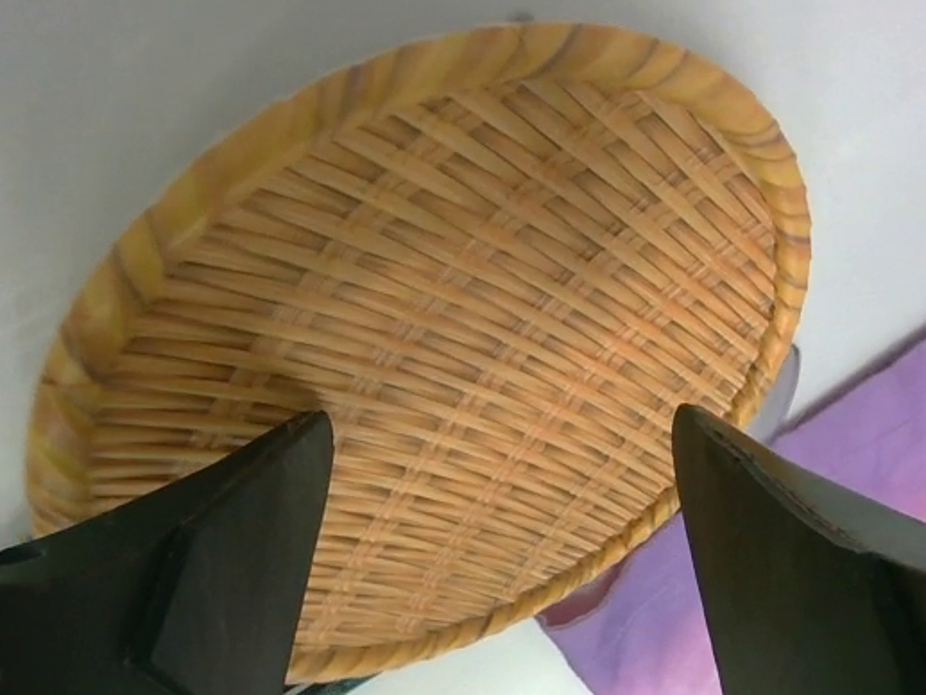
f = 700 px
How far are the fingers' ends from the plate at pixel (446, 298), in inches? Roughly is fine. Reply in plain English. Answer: 1 inch.
